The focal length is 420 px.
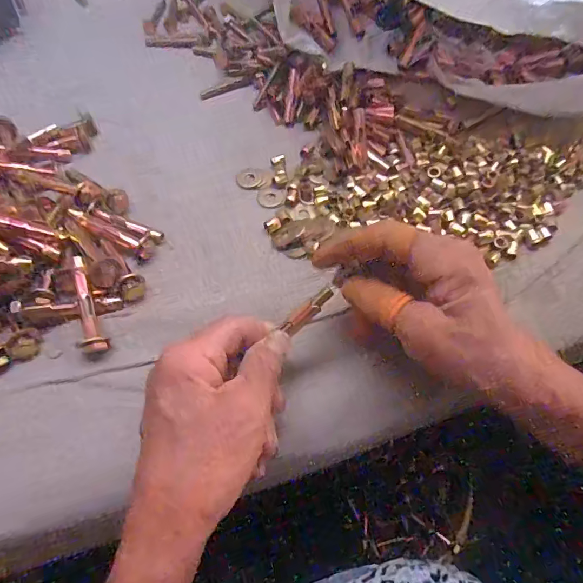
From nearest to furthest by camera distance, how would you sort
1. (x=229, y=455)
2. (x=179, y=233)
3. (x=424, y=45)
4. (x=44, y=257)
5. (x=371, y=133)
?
(x=229, y=455) < (x=44, y=257) < (x=179, y=233) < (x=371, y=133) < (x=424, y=45)

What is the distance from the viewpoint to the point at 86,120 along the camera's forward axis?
0.364m

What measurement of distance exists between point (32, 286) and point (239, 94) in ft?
0.830

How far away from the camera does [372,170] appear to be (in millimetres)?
342

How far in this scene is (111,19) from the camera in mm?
446

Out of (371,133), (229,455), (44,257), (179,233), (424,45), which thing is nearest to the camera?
(229,455)

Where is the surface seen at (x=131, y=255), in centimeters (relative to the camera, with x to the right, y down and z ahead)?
(-11.5, -2.6, 29.9)

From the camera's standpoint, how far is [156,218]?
32.2 centimetres

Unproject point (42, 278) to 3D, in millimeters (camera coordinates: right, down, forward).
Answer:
(-166, -8, 278)

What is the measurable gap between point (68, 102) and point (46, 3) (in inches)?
7.18

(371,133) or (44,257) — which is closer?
(44,257)

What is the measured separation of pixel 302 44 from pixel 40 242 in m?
0.270

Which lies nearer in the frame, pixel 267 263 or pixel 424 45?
pixel 267 263

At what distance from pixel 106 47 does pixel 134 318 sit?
1.038 feet

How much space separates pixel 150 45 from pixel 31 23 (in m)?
0.136

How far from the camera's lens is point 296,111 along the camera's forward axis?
378 millimetres

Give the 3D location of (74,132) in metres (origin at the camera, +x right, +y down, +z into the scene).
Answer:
(-0.184, -0.136, 0.355)

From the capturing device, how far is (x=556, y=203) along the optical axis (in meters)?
0.326

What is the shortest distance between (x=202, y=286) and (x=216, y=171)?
115 mm

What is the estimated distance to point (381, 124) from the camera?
1.177 ft

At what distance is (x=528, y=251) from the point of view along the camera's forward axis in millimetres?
309

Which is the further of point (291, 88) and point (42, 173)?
point (291, 88)

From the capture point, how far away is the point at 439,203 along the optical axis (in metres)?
0.316
